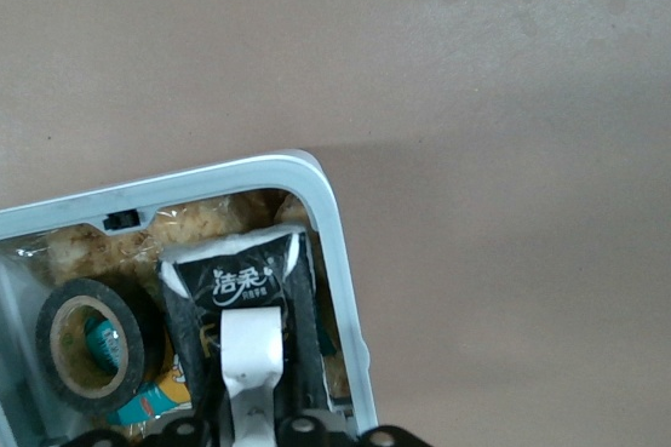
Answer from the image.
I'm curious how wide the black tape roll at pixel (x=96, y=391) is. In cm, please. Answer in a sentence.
The black tape roll at pixel (x=96, y=391) has a width of 5.3 centimetres.
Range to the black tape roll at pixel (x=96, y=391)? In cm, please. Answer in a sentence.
The black tape roll at pixel (x=96, y=391) has a depth from the camera of 18.4 centimetres.
